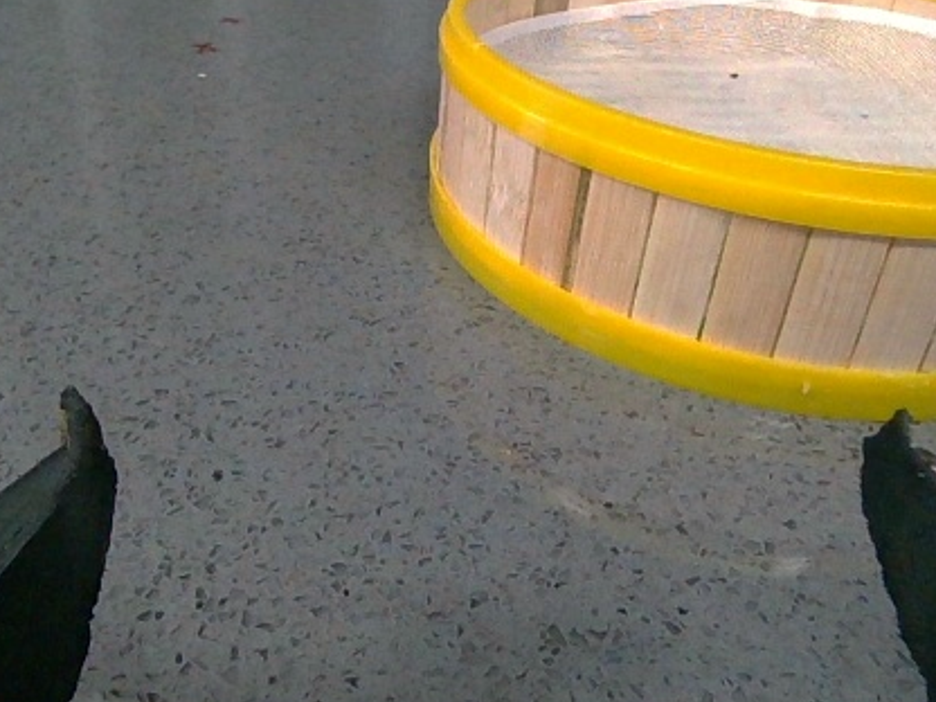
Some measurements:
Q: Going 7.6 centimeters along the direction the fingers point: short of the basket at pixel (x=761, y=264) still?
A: Yes.
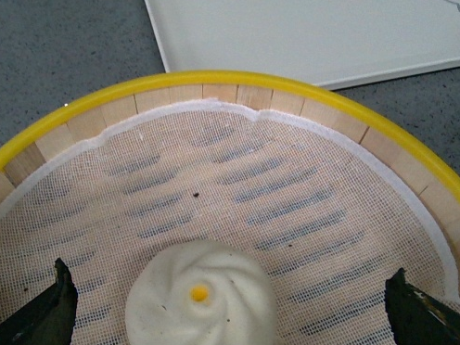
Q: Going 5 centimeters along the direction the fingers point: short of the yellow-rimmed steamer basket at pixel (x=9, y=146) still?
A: Yes.
